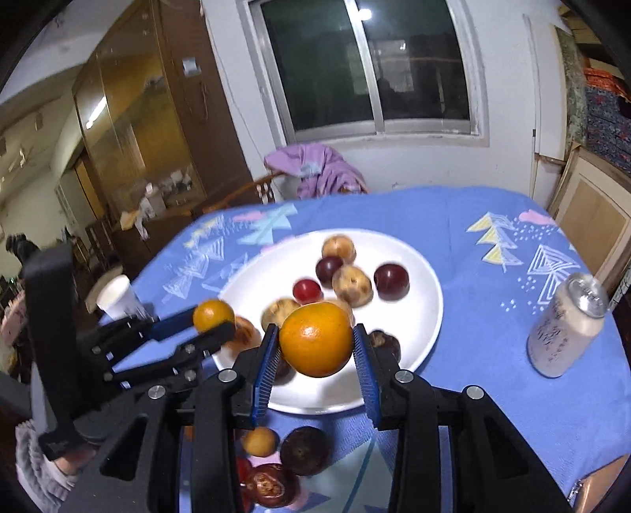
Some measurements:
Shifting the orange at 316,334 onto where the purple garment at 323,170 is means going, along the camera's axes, 2.6 cm to the right, 44.2 cm up and 85.2 cm forward.
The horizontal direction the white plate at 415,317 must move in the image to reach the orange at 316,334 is left.
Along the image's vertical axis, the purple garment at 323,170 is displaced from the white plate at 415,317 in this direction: up.
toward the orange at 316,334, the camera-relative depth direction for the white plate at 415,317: closer
